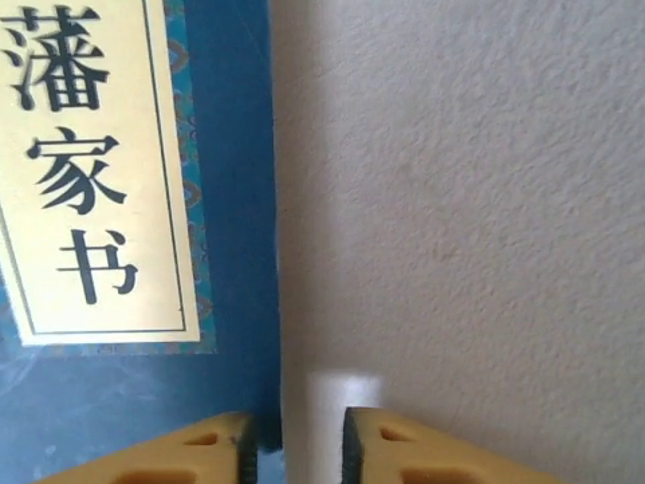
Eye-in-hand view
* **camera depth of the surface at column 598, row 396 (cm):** 7.3
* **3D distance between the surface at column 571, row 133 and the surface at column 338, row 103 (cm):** 3.0
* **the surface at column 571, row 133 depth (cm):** 6.3
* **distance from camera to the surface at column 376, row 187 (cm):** 7.7
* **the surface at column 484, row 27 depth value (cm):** 6.3
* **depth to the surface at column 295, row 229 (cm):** 8.3
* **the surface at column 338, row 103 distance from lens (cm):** 7.4
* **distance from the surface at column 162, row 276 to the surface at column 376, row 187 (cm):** 3.4
